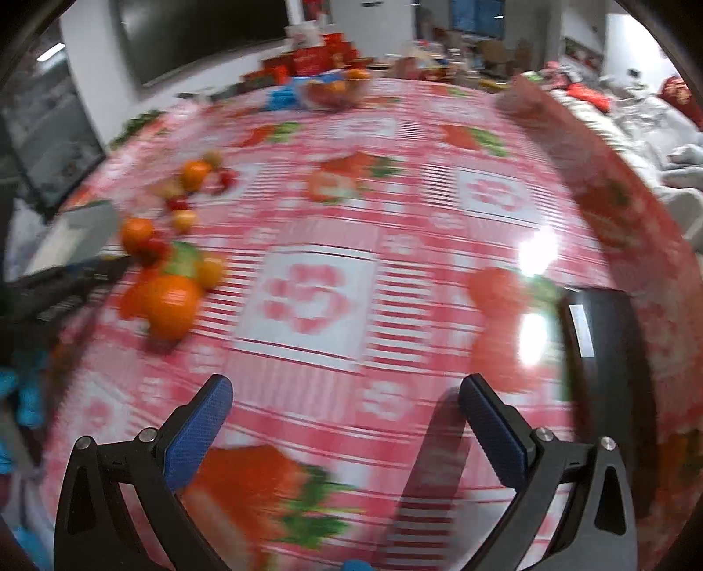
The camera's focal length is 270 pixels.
- direct distance the spot at (x=301, y=164)–the spot at (x=295, y=424) (millimeters): 226
- the spot at (x=295, y=424) depth value (millimeters): 111
- lens-to-spot at (x=178, y=401) distance (millimeters): 120
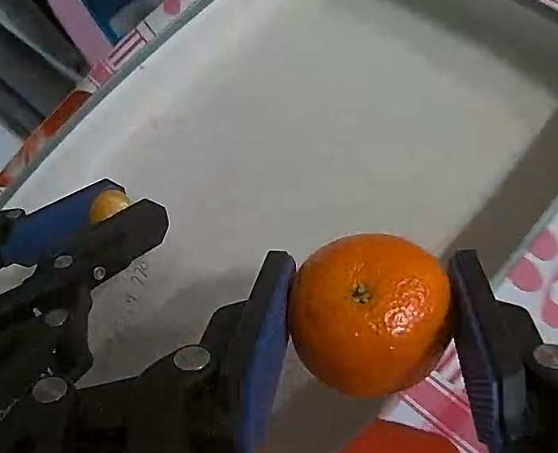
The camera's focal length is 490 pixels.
- direct distance the spot at (x=207, y=383)–the spot at (x=1, y=302) (millimeters): 84
- the spot at (x=496, y=178) depth value (millimeters): 185
- lens-to-spot at (x=184, y=332) distance (millimeters): 212
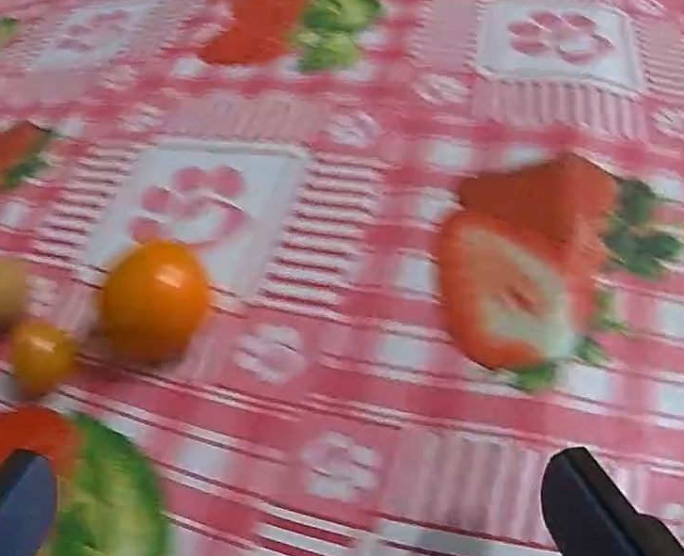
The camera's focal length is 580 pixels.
- direct distance the spot at (x=80, y=334)–the spot at (x=71, y=462) (millimeters): 46
- the spot at (x=80, y=334) depth value (millimeters): 183
- lens-to-spot at (x=71, y=462) distance (millimeters): 157
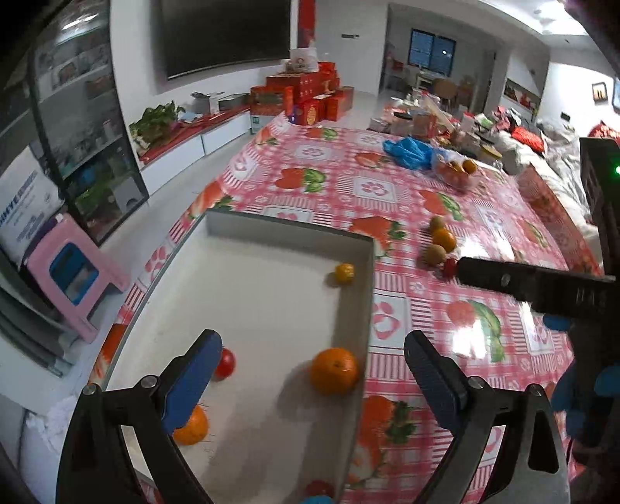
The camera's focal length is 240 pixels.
- direct distance the spot at (x=405, y=271)–the spot at (x=300, y=120) (millimeters): 2174
- the spot at (x=365, y=461) depth value (millimeters): 145
- lens-to-spot at (x=353, y=175) distance (millimeters): 418
